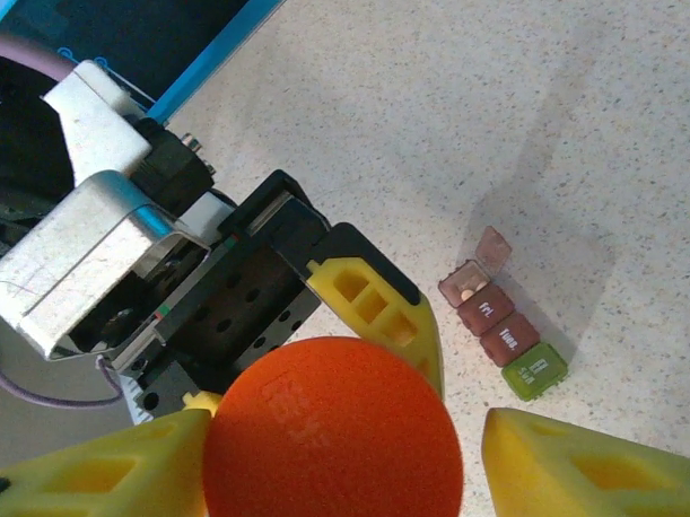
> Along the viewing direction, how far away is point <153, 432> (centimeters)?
7.8 cm.
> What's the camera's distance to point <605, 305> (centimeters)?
33.2 cm.
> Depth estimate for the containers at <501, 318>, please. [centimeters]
34.0 cm.
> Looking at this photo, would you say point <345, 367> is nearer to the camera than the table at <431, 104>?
Yes.
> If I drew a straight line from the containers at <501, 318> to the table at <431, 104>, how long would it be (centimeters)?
23.6 cm.
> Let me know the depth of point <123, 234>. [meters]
0.097 m.
